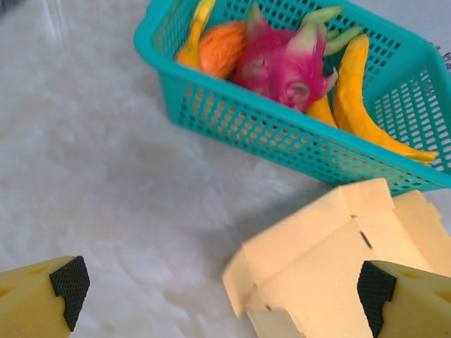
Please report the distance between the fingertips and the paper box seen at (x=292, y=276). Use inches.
Distance is 7.4 inches.
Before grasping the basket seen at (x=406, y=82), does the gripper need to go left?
No
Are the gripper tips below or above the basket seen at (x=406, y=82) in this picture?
In the picture, the gripper tips are below the basket seen at (x=406, y=82).
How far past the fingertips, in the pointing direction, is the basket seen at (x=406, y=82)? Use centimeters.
34.0 centimeters.
